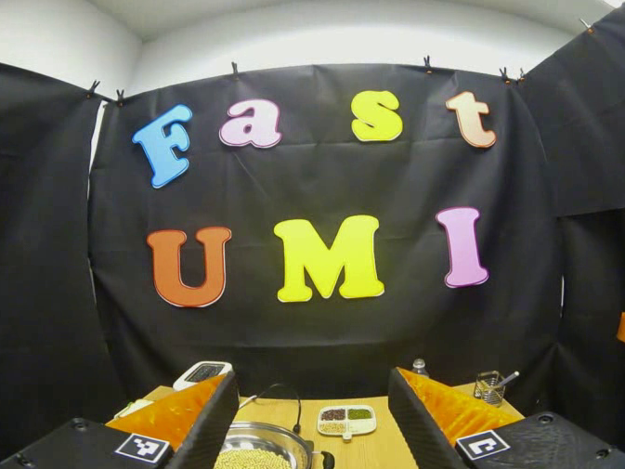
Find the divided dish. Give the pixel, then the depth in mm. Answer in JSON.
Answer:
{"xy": [345, 419], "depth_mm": 628}

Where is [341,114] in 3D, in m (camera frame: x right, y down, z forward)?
(0.100, -0.487, 0.982)

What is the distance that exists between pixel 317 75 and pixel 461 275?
0.98 metres

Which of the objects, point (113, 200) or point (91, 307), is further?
point (113, 200)

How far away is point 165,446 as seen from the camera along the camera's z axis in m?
0.06

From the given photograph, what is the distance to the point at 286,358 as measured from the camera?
877 mm

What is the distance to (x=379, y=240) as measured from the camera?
0.92 metres

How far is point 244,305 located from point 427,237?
0.64 metres

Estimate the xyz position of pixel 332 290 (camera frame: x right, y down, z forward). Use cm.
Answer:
(6.3, 19.6, 90.7)

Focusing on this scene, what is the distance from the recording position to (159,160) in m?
0.99

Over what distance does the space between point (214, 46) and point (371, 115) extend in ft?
3.20

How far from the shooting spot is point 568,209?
731mm

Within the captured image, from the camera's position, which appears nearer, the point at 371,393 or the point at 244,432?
the point at 244,432

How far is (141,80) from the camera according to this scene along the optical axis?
3.852 ft

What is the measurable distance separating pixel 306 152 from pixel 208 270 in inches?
21.74

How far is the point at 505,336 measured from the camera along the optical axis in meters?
0.78

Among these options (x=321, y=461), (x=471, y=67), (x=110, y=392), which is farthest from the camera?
(x=471, y=67)

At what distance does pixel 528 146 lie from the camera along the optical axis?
874 millimetres
